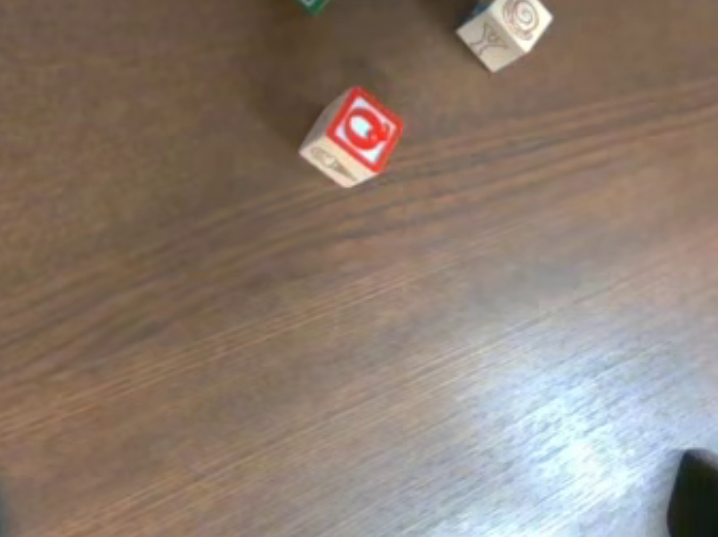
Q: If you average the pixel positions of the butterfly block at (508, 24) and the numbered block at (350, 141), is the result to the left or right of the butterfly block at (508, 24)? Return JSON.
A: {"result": "left"}
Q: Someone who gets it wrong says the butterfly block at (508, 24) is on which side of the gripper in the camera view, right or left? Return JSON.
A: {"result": "left"}
